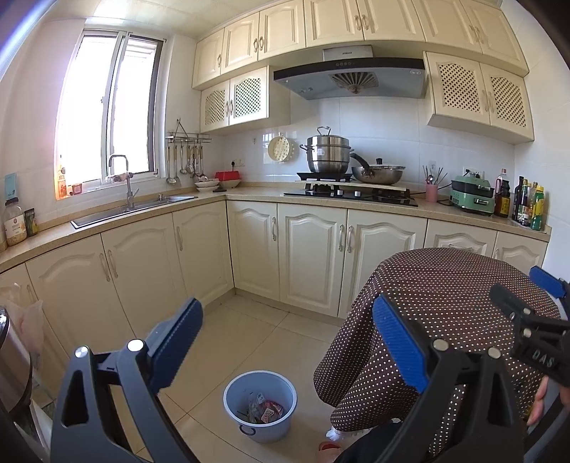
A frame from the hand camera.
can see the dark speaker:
no
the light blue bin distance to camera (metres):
0.67
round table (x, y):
(x=438, y=285)
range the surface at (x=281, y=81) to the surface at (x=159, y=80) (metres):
1.16
